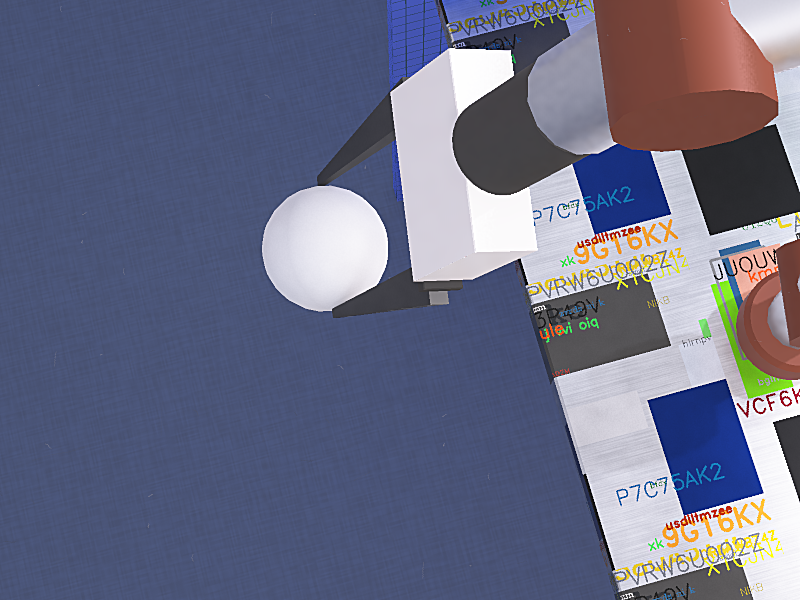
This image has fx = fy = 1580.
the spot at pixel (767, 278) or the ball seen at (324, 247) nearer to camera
the ball seen at (324, 247)
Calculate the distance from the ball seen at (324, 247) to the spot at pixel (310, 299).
3.2 centimetres
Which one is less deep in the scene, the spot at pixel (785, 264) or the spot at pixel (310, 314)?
the spot at pixel (785, 264)
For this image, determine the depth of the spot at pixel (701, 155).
118.3 centimetres
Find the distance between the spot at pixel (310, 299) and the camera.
82.2 centimetres
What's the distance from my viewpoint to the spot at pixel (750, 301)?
112.0 centimetres
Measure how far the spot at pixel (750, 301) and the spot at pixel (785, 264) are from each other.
8.9 centimetres
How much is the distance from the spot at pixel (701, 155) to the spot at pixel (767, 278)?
11.5 centimetres
